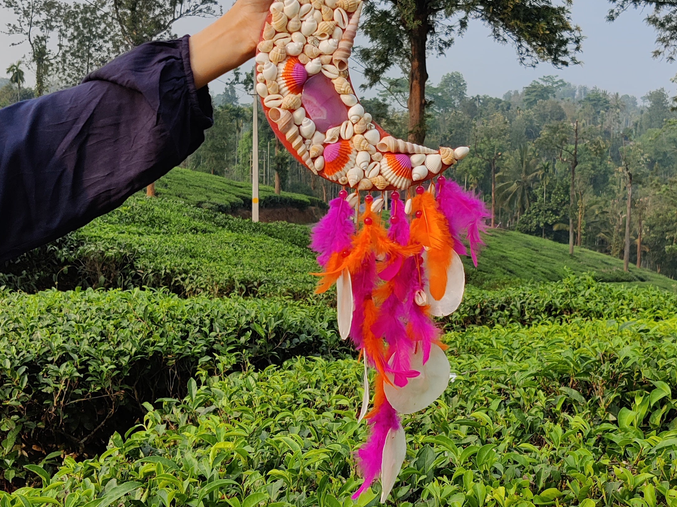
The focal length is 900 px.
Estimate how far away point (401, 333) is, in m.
0.772
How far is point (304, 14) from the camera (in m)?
0.729
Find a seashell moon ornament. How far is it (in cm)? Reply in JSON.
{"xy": [389, 182], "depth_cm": 72.7}
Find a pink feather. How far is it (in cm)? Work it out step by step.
Location: (375, 446)
Edges: (358, 497), (389, 404)
Size in pixels = √((389 − 358)² + (497 − 404)²) = 98 px
True size ≈ 8.7 cm
Distance = focal length × true size / size in pixels = 900 × 8.7 / 98 = 79.9 cm
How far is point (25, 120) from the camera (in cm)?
67.2
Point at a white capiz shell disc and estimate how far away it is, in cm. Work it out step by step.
Location: (392, 461)
Edges: (384, 502), (399, 430)
Size in pixels = √((399 − 384)² + (502 − 430)²) = 74 px
True size ≈ 6.4 cm
Distance = focal length × true size / size in pixels = 900 × 6.4 / 74 = 77.8 cm
